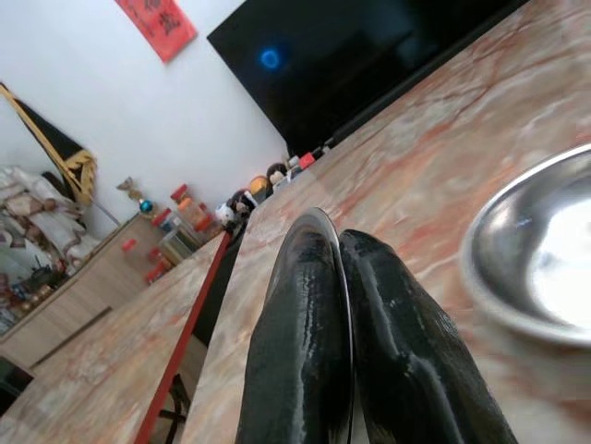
**Question:** Is it the surface at (165, 324) or the surface at (564, 356) that's closer to the camera?
A: the surface at (165, 324)
B: the surface at (564, 356)
**Answer:** B

**Question:** farther from camera: the surface at (547, 111) or the surface at (440, 91)?
A: the surface at (440, 91)
B: the surface at (547, 111)
**Answer:** A

**Question:** I want to know how far the surface at (532, 146) is from the camera.
A: 282 cm
B: 147 cm
C: 40 cm
D: 77 cm
**Answer:** C

